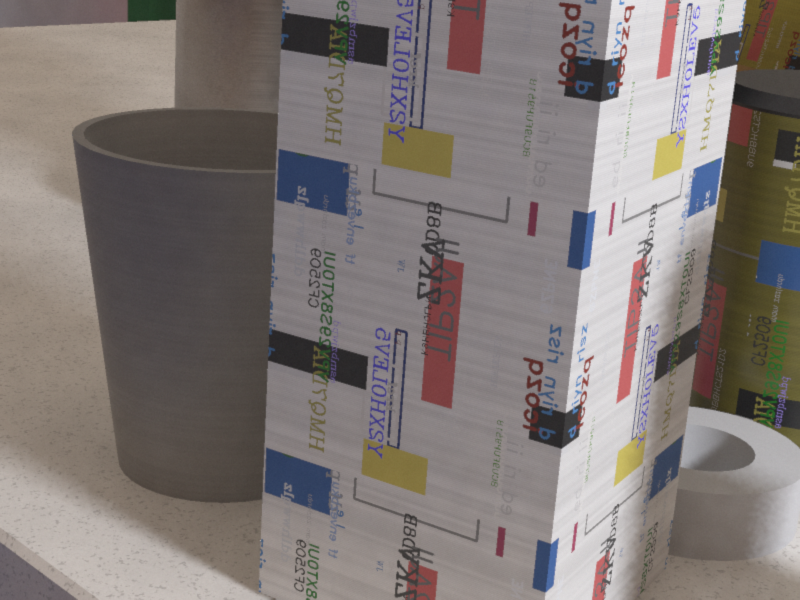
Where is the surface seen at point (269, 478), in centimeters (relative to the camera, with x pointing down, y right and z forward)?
(4.1, -3.0, 32.4)

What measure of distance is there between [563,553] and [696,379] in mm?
158

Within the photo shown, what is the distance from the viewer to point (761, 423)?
0.423 metres

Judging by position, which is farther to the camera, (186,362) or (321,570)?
(186,362)

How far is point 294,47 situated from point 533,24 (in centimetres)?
5.6

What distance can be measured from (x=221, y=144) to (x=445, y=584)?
166mm

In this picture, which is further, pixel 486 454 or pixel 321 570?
pixel 321 570

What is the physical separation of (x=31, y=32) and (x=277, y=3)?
628 millimetres

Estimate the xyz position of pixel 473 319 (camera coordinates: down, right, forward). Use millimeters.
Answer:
(4, 15, 285)

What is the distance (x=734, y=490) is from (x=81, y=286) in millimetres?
283

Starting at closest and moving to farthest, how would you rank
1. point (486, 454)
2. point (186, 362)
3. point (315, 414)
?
point (486, 454) < point (315, 414) < point (186, 362)

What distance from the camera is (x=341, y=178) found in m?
0.294

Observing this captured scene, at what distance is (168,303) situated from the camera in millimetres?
355

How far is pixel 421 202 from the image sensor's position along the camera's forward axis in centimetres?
28.5

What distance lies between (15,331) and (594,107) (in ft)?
0.959

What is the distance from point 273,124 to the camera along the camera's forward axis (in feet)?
1.356

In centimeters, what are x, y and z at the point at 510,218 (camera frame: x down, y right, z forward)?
(-1.6, 2.1, 27.5)

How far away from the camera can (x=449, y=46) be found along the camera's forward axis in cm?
27.4

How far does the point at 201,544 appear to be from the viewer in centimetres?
35.6

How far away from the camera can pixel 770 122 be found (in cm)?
40.2

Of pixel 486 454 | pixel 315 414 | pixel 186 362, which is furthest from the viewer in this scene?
pixel 186 362

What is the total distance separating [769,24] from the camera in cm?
109.8
